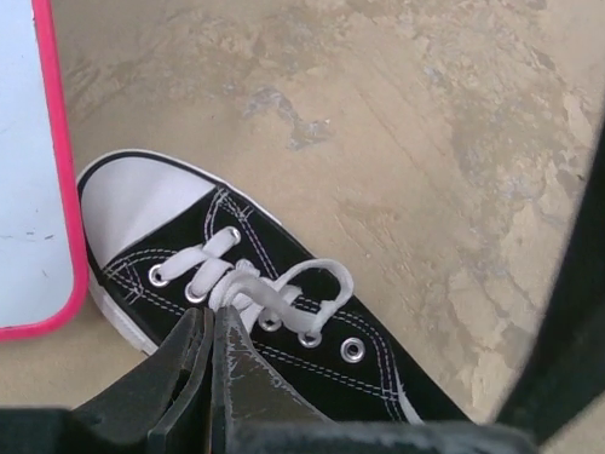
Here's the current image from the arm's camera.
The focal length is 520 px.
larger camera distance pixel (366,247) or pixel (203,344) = pixel (366,247)
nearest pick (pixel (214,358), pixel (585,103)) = pixel (214,358)
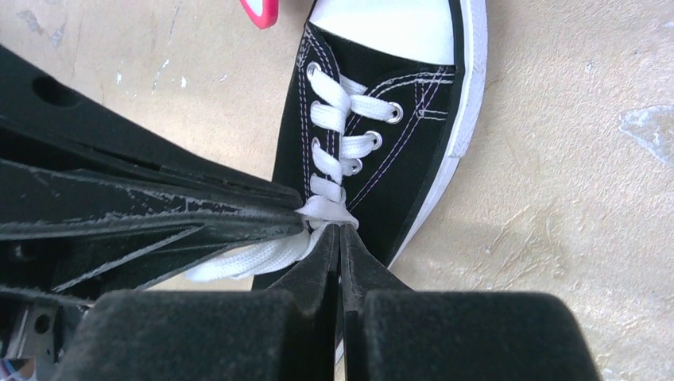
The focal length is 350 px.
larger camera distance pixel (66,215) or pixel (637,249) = pixel (637,249)
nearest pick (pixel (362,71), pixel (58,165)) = pixel (58,165)
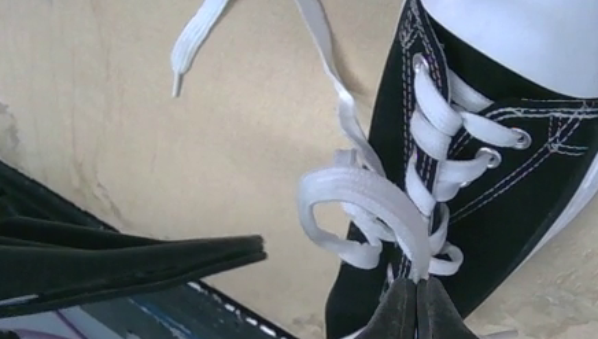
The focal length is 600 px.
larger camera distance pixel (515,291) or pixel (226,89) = pixel (226,89)
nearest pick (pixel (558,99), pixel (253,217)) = pixel (558,99)
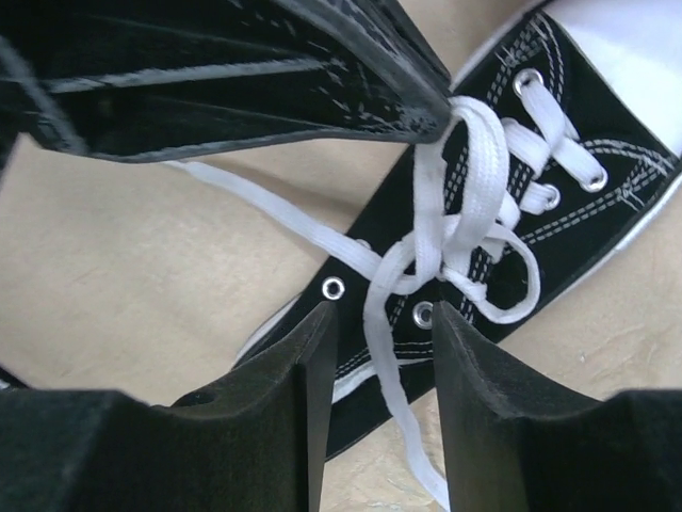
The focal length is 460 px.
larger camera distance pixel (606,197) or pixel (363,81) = pixel (606,197)
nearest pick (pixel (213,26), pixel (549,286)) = pixel (213,26)
